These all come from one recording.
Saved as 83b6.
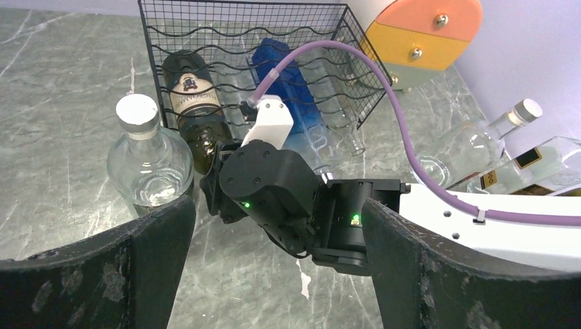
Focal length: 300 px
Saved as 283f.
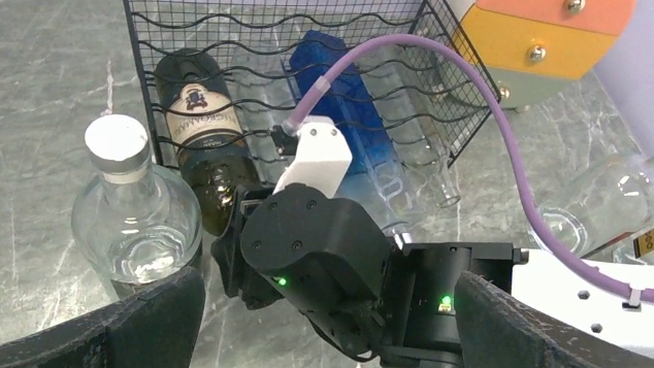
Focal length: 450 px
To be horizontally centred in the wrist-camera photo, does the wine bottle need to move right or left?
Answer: Right
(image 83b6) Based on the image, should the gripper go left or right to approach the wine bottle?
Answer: Left
